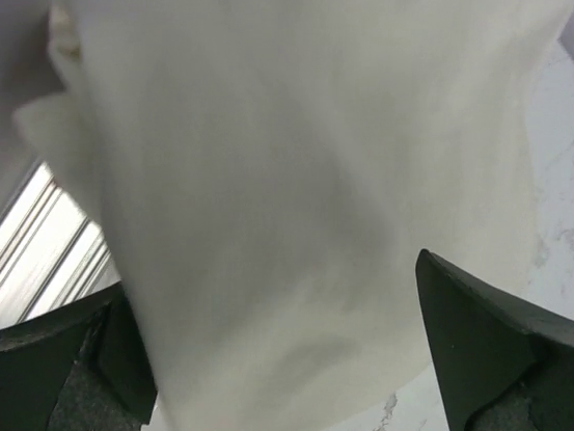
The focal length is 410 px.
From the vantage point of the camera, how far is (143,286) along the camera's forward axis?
4.61 inches

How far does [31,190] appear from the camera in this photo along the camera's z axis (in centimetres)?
21.4

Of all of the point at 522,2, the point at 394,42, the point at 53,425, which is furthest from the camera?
the point at 522,2

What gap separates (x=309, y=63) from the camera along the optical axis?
161 millimetres

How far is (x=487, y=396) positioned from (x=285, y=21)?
140 millimetres

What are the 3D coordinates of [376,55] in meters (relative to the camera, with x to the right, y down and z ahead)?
(0.039, -0.069, 0.174)

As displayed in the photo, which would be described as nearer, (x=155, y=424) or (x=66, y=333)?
(x=66, y=333)

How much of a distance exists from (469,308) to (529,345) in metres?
0.026

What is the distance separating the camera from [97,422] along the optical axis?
0.300 feet

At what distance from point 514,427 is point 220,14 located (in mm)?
151

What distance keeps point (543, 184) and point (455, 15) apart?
21.1 centimetres

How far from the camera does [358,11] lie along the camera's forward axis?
16.4 cm

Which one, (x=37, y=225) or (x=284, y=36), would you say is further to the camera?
(x=37, y=225)

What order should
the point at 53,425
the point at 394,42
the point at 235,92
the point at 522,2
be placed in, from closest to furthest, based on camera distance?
the point at 53,425 < the point at 235,92 < the point at 394,42 < the point at 522,2

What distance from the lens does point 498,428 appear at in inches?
3.37

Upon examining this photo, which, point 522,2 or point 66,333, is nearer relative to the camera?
point 66,333

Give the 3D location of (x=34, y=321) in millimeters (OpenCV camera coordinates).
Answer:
(-56, 23, 91)

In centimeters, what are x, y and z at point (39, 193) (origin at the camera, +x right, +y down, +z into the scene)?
(-12.9, -1.1, 21.6)

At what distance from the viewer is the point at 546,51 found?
214 mm

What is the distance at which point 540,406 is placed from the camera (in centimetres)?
7.0

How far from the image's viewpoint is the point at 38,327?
0.282 feet

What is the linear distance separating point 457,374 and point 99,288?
20.2 cm

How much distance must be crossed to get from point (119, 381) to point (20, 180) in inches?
6.18
